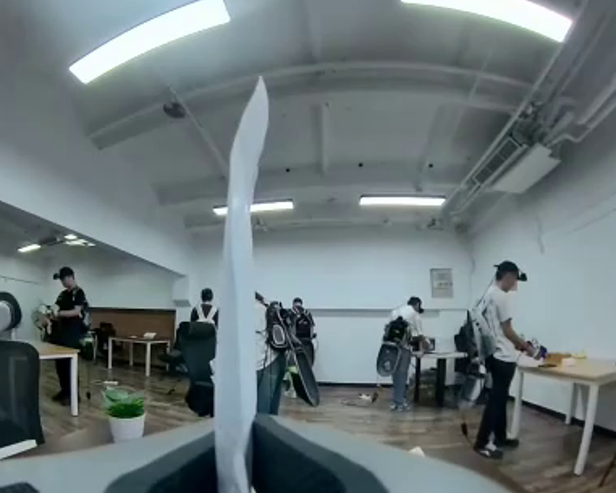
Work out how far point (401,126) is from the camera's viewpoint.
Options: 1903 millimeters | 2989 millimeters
2989 millimeters
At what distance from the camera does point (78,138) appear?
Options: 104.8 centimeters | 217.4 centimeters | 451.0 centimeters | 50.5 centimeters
217.4 centimeters
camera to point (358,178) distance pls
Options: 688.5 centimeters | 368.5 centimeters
368.5 centimeters
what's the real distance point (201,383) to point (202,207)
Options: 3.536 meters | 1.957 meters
3.536 meters
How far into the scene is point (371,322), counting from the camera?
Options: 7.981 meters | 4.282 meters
4.282 meters
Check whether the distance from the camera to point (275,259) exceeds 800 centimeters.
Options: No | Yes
No
